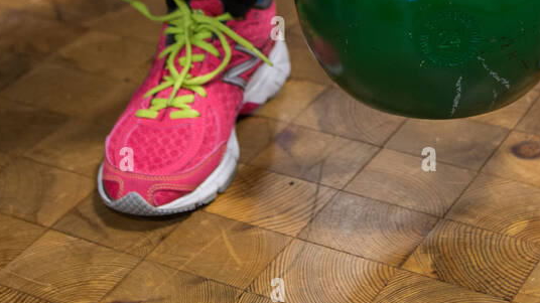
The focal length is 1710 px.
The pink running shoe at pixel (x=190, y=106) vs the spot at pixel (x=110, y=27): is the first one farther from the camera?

No.

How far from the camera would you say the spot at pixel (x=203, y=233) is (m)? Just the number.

1.31

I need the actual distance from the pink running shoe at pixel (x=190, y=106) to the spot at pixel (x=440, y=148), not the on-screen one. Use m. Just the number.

0.21

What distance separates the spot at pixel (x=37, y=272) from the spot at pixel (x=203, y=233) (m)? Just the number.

0.13

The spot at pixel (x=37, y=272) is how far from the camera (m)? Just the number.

1.28

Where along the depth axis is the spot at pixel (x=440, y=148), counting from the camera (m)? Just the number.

1.40

